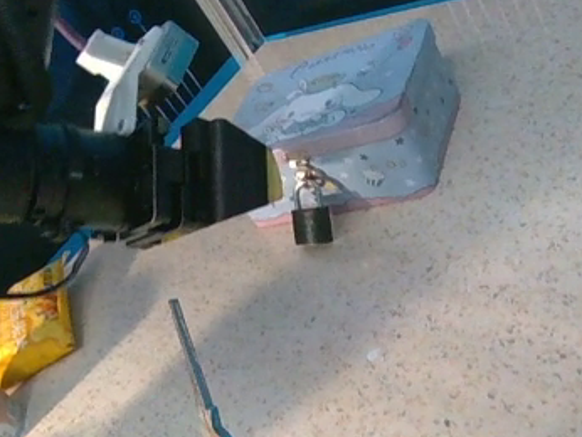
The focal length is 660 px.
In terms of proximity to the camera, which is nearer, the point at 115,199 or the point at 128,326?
the point at 115,199

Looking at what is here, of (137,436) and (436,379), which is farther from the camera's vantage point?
(137,436)

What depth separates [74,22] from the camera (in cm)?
81.3

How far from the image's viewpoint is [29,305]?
623 mm

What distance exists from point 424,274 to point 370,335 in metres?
0.054

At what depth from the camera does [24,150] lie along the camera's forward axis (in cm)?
32.1

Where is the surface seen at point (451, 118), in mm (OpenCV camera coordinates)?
(125, -78, 537)

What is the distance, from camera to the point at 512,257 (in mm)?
407

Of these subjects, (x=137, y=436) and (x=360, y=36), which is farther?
(x=360, y=36)

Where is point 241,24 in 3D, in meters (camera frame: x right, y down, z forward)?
(-0.072, -0.275, 0.953)

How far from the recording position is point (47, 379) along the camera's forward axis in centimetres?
57.8

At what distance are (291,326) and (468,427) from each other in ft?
0.517

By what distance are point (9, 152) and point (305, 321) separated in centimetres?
23.1

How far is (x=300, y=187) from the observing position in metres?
0.520

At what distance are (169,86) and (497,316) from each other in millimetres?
234

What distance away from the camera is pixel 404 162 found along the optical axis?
477mm

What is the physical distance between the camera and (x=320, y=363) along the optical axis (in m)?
0.422
